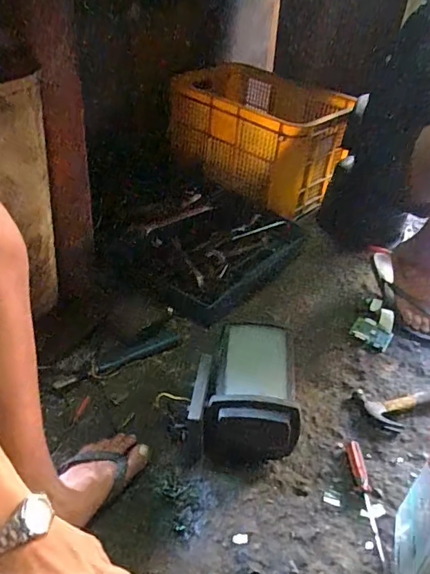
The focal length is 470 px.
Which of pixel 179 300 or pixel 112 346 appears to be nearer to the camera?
pixel 112 346

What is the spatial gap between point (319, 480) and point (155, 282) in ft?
1.822

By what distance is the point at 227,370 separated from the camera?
30.93 inches

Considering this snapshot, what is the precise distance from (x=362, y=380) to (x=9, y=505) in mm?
734

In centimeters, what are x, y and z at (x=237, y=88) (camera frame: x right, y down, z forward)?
(7.7, -67.2, 157.0)

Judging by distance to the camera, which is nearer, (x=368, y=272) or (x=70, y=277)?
(x=70, y=277)

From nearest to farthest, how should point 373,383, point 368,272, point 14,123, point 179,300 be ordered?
point 14,123
point 373,383
point 179,300
point 368,272

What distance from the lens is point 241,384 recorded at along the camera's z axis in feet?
2.466

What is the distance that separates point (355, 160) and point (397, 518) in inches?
35.65

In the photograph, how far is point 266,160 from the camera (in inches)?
51.41

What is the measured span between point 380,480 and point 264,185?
33.14 inches

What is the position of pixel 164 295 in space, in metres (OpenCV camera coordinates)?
(-0.117, 0.020, 1.087)

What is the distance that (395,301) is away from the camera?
43.76 inches

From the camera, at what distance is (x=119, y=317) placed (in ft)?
3.360

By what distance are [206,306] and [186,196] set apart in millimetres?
368

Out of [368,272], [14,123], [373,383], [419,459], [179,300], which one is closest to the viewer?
[14,123]

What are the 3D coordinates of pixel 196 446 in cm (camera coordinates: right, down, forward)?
(-3.2, 27.3, 80.4)

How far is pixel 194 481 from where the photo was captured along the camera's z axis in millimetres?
768

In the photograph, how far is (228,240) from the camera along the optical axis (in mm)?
1218

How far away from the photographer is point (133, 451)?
767mm

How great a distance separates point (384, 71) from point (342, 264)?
48.5 centimetres

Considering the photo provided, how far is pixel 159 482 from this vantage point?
0.759 m

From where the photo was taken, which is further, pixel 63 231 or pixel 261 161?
pixel 261 161
